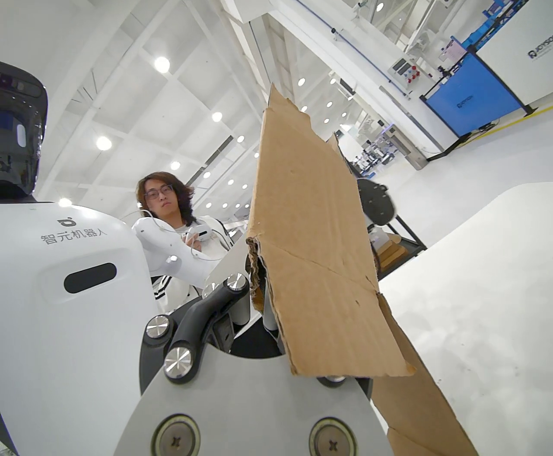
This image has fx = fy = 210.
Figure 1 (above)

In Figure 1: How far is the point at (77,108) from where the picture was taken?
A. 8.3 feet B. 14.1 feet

A

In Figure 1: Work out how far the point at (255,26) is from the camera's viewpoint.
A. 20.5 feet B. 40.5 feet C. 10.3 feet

C

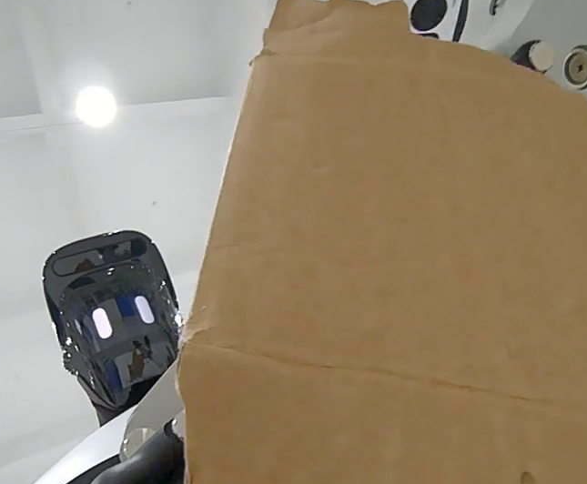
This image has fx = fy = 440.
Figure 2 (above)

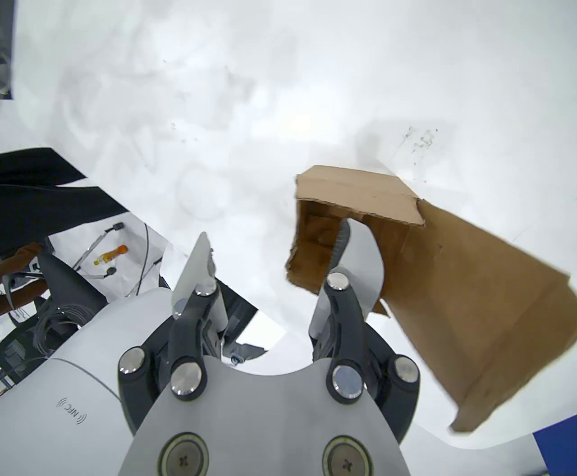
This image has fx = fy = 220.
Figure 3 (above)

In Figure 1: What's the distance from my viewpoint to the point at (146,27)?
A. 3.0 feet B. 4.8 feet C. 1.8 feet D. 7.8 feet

D

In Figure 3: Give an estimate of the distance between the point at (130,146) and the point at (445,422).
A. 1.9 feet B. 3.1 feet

A

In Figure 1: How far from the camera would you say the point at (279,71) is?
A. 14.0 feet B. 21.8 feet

A

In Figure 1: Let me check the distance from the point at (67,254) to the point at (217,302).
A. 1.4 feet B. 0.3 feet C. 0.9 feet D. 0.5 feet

C

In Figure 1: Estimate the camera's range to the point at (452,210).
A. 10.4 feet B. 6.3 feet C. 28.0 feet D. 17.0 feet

B

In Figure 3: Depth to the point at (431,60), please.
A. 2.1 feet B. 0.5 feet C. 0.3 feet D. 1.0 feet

B

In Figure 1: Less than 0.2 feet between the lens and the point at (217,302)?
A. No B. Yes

A

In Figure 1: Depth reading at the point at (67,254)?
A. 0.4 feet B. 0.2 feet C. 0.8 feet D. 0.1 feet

C

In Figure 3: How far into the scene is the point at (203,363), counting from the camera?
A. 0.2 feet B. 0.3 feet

A

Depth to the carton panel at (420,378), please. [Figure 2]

0.2 feet.

